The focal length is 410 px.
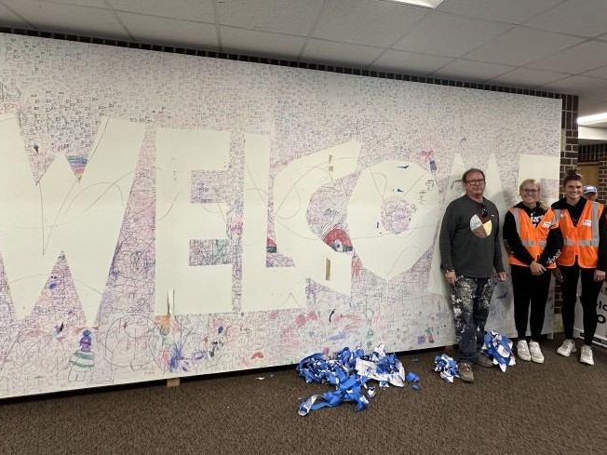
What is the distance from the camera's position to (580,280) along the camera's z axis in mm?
3448

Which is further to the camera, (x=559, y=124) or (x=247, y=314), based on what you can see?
(x=559, y=124)

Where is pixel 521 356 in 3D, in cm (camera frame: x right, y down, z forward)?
(177, 105, 318)

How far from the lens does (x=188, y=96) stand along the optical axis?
108 inches

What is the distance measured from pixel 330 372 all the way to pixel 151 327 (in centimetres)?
123

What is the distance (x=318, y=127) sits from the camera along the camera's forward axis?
2.96 meters

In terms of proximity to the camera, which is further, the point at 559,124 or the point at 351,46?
the point at 559,124

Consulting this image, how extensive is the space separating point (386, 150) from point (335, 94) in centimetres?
57

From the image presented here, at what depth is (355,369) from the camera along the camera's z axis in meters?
2.90

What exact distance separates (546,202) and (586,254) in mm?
636

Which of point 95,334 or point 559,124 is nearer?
point 95,334

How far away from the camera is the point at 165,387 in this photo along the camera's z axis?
2832mm

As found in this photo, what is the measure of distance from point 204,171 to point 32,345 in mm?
1480

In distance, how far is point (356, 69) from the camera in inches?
121

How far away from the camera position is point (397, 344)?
3.21 m

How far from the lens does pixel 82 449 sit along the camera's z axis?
86.4 inches

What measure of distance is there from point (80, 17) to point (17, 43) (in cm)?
46

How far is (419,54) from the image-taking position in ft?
8.95

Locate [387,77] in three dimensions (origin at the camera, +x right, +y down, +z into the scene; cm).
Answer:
(66, -116, 312)

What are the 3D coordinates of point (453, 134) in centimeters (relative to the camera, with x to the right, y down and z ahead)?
(123, -76, 323)

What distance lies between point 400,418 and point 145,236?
1951 mm
